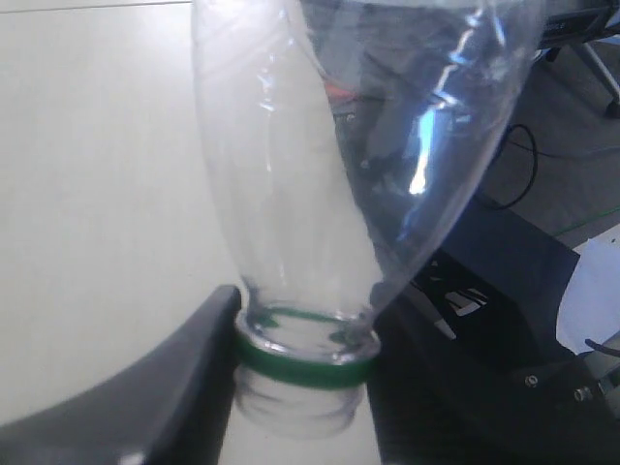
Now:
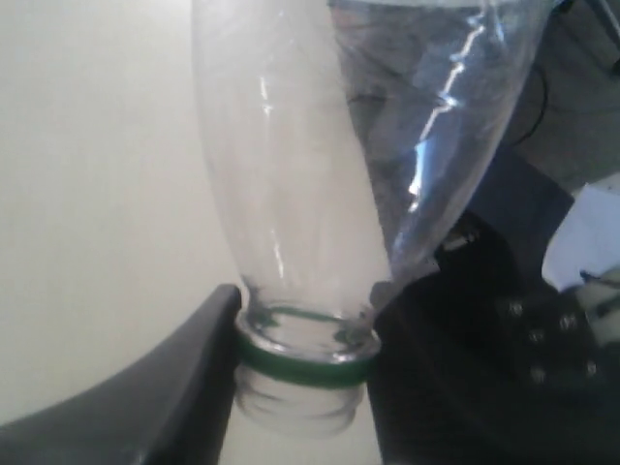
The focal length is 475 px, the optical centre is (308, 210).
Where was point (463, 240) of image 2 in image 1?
[475, 305]
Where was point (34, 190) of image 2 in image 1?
[51, 288]
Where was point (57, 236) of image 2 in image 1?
[74, 333]
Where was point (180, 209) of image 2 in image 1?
[192, 295]
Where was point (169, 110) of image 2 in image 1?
[177, 199]
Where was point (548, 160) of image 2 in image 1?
[553, 205]
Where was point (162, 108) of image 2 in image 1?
[171, 197]
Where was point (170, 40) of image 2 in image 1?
[177, 131]
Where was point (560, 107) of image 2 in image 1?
[558, 152]
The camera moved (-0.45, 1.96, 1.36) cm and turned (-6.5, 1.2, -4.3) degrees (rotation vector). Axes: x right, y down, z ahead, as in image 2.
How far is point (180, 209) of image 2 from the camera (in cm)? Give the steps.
Same point in image 1: (192, 295)
Lens distortion: small
Without the rotation = (192, 295) rotated by (6.5, -1.2, 4.3) degrees = (179, 231)
Disparity in y = 231 - 209 = 22 px
Pixels from centre = 231 - 210 = 21 px
Depth = (focal length * move down - pixels from centre * move ahead) / disparity = (475 * 1.96 - 21 * 1.36) / 22 = (931 - 28.56) / 22 = 902.44 / 22 = 41.0 cm
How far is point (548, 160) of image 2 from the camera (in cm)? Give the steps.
Same point in image 1: (553, 205)
Lens distortion: small
Without the rotation = (553, 205) rotated by (6.5, -1.2, 4.3) degrees = (544, 169)
Disparity in y = 169 - 160 = 9 px, too small to triangulate
Estimated depth: about 114.3 cm
